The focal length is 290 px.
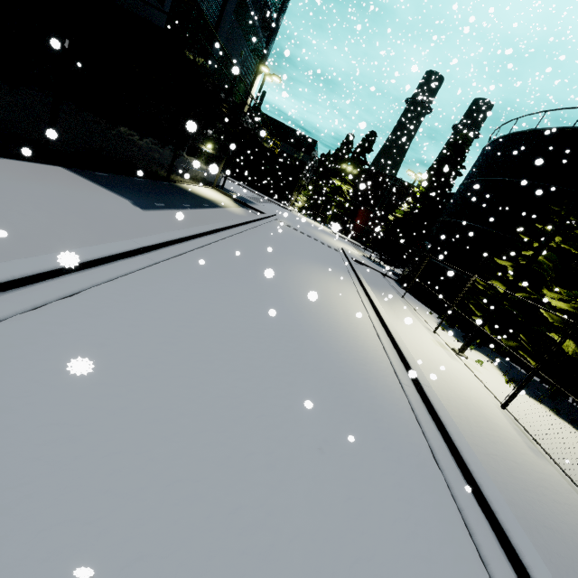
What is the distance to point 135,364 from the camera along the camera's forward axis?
12.5 feet

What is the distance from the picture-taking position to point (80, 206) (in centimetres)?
774

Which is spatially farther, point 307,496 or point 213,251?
point 213,251

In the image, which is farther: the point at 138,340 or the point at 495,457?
the point at 495,457

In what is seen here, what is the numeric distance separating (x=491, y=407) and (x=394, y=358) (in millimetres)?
3092

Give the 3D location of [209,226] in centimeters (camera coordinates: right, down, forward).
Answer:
(-309, -245, 1129)

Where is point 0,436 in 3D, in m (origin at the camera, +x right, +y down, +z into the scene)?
(-2.44, 1.25, 2.45)

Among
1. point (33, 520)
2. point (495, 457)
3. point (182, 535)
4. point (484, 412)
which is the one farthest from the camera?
point (484, 412)

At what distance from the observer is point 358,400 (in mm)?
5516

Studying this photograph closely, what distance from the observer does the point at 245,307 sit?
6918 mm

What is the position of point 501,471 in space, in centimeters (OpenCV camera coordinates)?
(426, 366, 579)

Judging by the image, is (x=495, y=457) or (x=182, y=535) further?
(x=495, y=457)

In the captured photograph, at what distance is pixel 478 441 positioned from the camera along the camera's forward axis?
6.45m

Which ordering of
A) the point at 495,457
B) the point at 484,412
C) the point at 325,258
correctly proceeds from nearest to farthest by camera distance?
the point at 495,457, the point at 484,412, the point at 325,258

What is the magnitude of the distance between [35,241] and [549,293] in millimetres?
18591

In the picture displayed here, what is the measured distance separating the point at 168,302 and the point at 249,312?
74.0 inches

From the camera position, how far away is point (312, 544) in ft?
9.27

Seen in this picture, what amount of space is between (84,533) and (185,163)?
20047 millimetres

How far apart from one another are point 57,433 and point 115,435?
1.57ft

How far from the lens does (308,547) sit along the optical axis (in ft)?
9.14

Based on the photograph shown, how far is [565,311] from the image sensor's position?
14820 mm

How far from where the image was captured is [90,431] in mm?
2811

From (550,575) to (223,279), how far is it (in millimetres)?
7541
